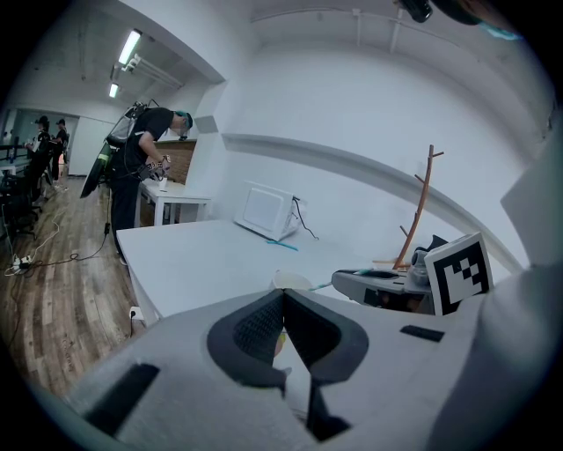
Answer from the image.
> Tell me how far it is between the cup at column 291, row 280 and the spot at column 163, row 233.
They're about 0.455 meters apart.
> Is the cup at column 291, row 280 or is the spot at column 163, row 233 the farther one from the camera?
The spot at column 163, row 233 is deeper.
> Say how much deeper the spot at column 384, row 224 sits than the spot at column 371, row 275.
It's 0.793 meters deeper.
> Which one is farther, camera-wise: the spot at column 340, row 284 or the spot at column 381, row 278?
The spot at column 340, row 284 is the farther one.
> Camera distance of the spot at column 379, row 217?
0.965 meters or so.
